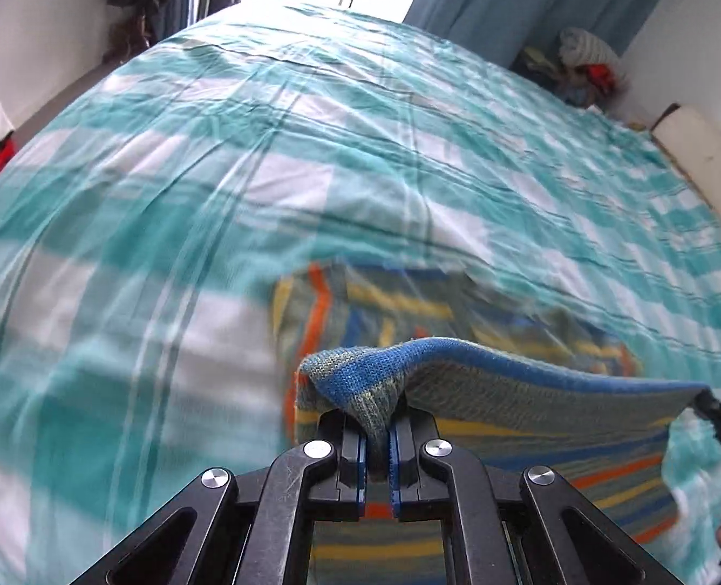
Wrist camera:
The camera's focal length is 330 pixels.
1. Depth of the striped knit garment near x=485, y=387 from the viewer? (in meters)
0.139 m
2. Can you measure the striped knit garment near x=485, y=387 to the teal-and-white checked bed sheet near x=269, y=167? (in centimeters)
26.7 cm
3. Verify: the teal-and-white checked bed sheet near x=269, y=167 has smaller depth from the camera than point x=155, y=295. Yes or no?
no
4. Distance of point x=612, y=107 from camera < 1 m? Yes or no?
no
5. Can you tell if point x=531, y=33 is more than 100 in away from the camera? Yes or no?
no
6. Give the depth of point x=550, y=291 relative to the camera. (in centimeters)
32.2 cm
